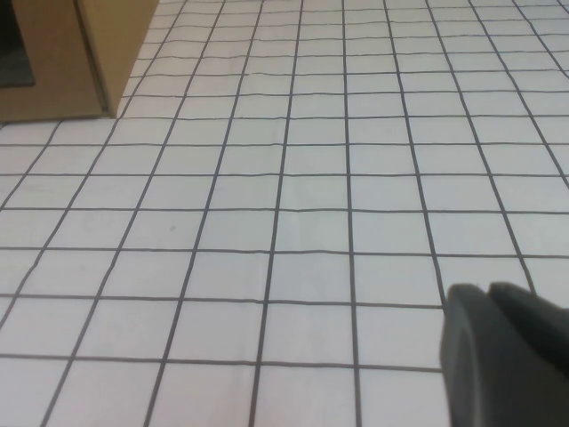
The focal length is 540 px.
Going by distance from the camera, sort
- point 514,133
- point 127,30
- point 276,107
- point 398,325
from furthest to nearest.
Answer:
point 127,30, point 276,107, point 514,133, point 398,325

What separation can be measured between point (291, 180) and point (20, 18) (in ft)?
0.766

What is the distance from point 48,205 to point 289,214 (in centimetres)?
17.0

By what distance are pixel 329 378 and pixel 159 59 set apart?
40.6 centimetres

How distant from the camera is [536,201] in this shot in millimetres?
351

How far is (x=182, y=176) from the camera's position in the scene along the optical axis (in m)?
0.395

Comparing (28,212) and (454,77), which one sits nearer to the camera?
(28,212)

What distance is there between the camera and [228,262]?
32.4cm

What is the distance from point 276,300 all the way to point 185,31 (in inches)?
16.16

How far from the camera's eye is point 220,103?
475 mm

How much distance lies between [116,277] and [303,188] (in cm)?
13.9

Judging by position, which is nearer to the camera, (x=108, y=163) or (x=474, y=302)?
(x=474, y=302)

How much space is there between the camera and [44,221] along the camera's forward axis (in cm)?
36.4

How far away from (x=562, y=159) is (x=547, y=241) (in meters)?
0.092

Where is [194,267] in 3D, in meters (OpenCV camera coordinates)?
(-0.050, 0.029, 0.323)

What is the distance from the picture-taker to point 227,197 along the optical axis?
1.222 ft

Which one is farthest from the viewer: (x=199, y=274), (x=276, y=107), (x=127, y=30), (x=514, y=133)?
(x=127, y=30)

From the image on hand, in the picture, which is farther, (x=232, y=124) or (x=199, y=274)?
(x=232, y=124)

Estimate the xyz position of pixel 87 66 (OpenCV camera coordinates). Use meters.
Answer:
(-0.149, -0.121, 0.426)

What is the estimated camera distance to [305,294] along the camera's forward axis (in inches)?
11.86

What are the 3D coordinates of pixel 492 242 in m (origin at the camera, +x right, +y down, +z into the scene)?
(0.129, 0.014, 0.325)

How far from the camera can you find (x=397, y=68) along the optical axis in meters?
0.505

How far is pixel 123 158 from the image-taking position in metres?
0.417
